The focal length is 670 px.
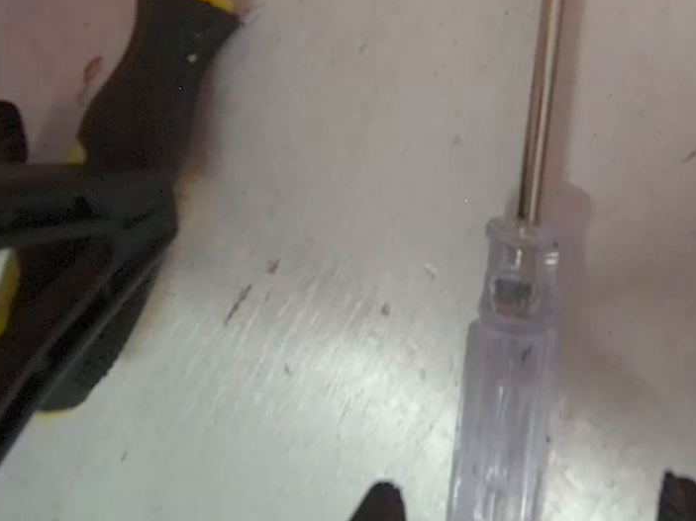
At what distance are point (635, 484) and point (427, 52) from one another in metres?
0.089

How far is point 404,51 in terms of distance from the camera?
13.0cm

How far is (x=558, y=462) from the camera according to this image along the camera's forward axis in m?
0.133

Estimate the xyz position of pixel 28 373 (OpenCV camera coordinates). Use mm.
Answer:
(-48, 15, 126)

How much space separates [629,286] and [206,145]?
0.091 meters

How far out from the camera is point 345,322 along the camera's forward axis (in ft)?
0.477

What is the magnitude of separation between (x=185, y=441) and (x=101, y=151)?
62mm

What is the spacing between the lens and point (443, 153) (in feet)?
0.430

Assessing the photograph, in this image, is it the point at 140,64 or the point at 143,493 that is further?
the point at 143,493

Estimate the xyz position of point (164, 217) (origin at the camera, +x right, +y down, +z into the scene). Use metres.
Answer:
(-0.034, -0.009, 0.144)

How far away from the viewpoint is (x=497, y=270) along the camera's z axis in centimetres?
12.9

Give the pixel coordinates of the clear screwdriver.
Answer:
[503,370]

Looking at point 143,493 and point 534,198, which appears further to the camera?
point 143,493

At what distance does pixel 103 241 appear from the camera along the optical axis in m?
0.134

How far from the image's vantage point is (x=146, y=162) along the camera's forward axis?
14.0cm

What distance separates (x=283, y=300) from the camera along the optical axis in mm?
150

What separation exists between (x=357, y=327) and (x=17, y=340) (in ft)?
0.184

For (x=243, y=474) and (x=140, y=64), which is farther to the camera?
(x=243, y=474)
